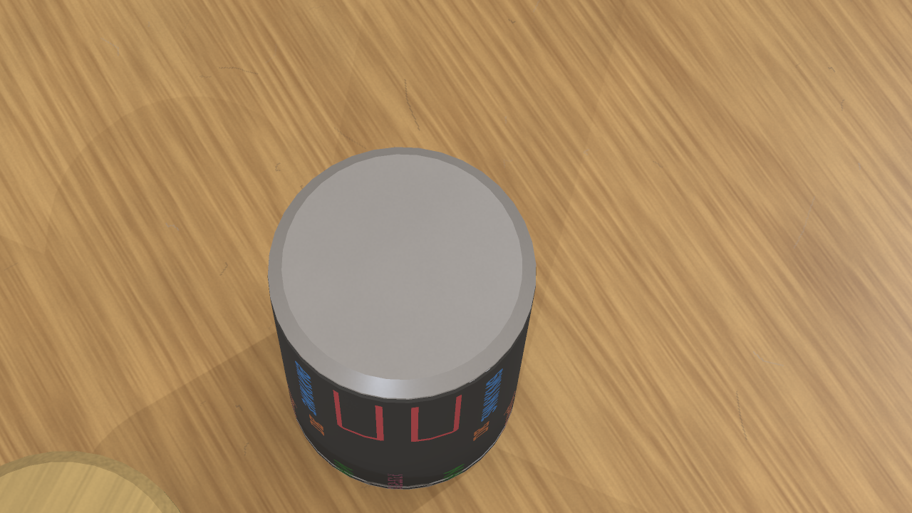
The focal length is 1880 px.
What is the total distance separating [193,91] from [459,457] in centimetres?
16.7

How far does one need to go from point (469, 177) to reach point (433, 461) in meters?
0.098

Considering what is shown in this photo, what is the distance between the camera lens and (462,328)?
0.510 metres

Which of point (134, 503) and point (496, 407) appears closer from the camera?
point (134, 503)

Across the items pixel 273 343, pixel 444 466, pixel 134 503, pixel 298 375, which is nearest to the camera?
pixel 134 503

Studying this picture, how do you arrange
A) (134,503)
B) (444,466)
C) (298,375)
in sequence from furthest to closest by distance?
(444,466), (298,375), (134,503)

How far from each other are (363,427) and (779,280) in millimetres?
171

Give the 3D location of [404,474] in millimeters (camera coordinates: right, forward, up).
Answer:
(-16, 583, -67)

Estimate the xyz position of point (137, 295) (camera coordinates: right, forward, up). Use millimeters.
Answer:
(-106, 627, -13)

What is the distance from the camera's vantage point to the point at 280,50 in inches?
26.01

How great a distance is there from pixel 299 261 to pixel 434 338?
1.68 inches

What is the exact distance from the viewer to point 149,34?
0.662 metres

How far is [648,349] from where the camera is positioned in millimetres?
625

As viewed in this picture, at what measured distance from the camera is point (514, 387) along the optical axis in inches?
22.67

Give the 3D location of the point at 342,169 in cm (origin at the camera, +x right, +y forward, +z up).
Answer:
(-3.2, 52.5, 2.4)

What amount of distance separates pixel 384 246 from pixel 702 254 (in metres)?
0.158

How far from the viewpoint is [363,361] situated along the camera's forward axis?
50.6 centimetres

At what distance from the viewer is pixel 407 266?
516mm

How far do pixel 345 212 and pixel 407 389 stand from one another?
53 mm

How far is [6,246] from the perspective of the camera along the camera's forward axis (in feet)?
2.074

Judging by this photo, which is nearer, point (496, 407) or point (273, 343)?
point (496, 407)

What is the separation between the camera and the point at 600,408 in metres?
0.617

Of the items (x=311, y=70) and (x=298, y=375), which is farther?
(x=311, y=70)
